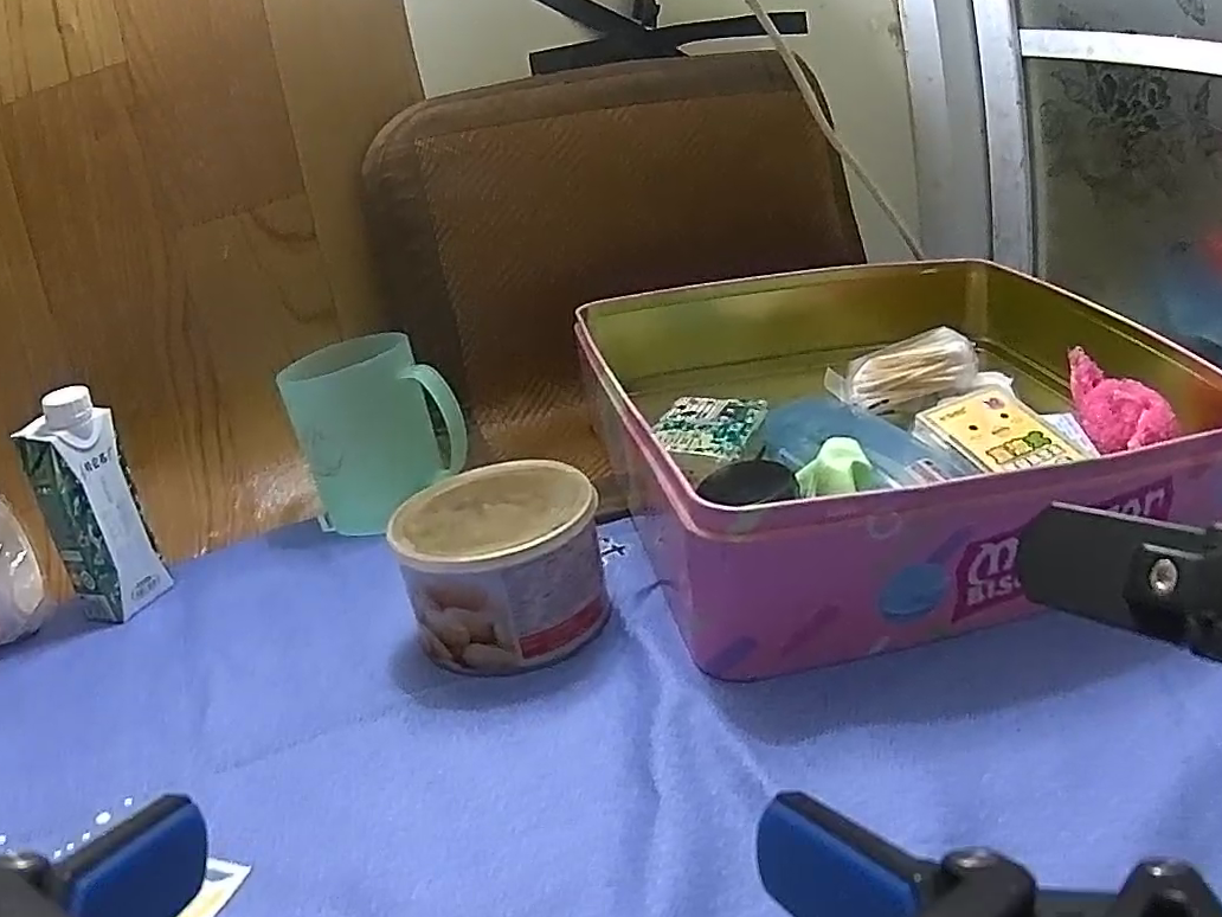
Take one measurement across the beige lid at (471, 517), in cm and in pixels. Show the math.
Real span ≈ 8.2 cm
Endpoints: (388, 540), (592, 486)
Span in the image = √((592 − 388)² + (540 − 486)²) = 211 px
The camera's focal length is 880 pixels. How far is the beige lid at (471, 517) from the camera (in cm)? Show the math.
Depth = focal length × real span ÷ span in the image = 880 × 8.2 ÷ 211 = 34.2 cm
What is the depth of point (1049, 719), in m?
0.25
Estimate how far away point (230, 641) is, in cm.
40.6
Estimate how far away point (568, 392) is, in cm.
56.7
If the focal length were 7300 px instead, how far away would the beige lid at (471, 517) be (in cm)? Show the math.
Depth = focal length × real span ÷ span in the image = 7300 × 8.2 ÷ 211 = 283.7 cm
